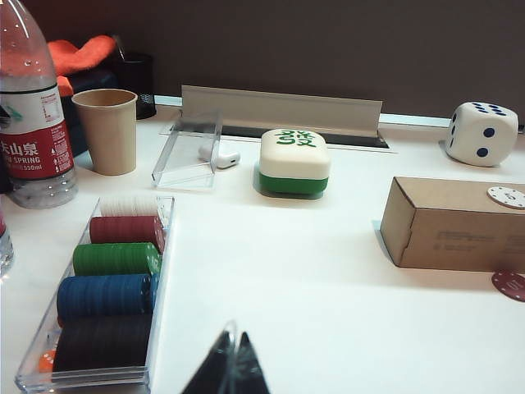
- the white chip at pixel (x=505, y=197) or the paper cup at pixel (x=107, y=129) nearer camera: white chip
- the paper cup at pixel (x=107, y=129) long side (inches): 4
- camera range to the box at pixel (x=459, y=226) (inches): 13
